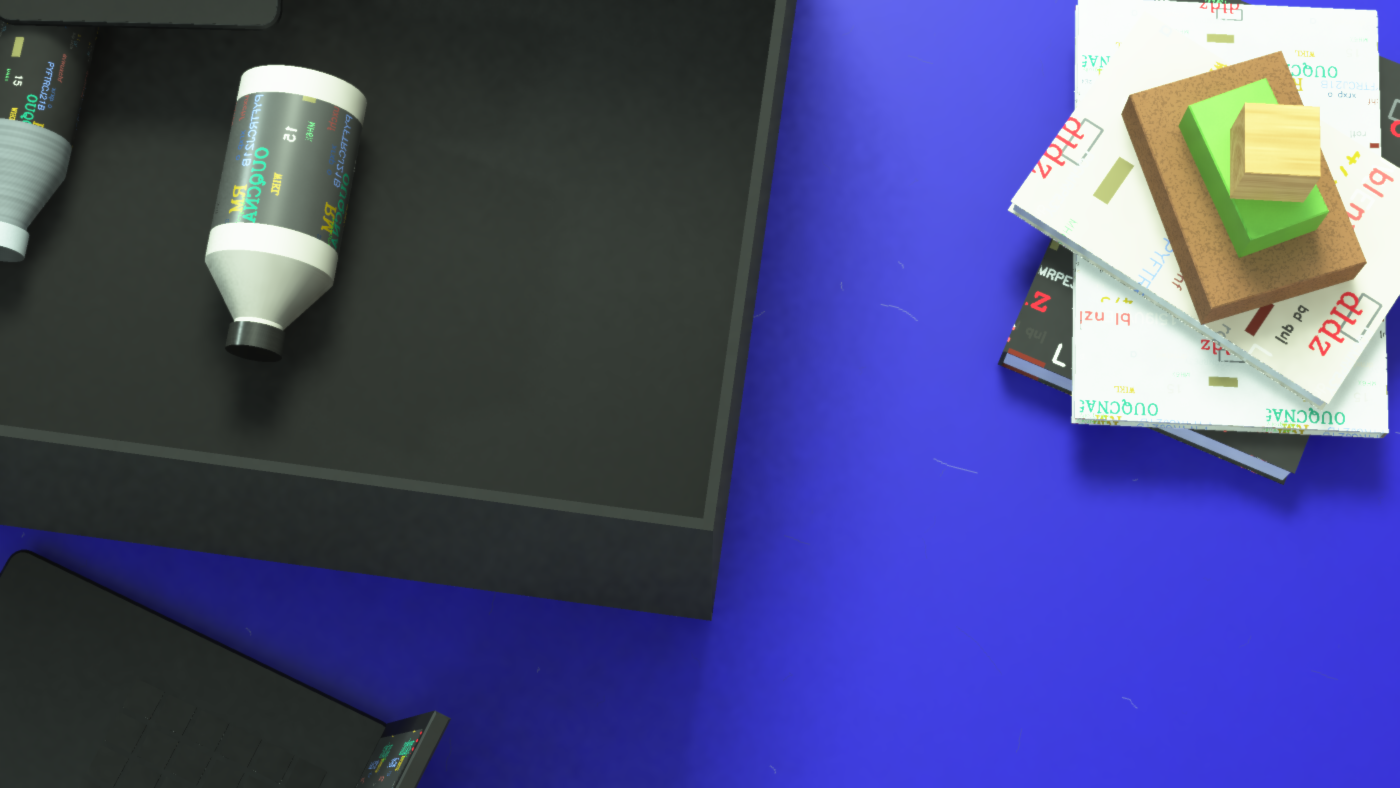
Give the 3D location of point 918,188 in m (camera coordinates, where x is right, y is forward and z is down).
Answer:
(0.121, 1.356, -0.114)

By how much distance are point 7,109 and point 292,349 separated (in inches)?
7.75

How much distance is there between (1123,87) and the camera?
131.6cm

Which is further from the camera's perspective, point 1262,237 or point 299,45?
point 299,45

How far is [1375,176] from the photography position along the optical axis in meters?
1.302

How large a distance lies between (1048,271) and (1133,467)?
0.375ft

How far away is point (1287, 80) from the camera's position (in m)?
1.286

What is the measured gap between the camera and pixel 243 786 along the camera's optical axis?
1.256m

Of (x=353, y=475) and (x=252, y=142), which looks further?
(x=252, y=142)

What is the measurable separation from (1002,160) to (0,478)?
56.1 centimetres

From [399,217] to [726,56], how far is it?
204 millimetres

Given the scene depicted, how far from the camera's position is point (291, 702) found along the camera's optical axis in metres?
1.268

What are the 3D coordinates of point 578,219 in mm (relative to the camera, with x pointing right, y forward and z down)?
(-67, 1348, -96)

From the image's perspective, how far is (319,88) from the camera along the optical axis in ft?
4.263

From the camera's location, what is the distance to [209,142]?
4.465 feet

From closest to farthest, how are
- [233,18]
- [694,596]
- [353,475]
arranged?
[353,475], [694,596], [233,18]

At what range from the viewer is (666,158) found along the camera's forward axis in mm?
1358
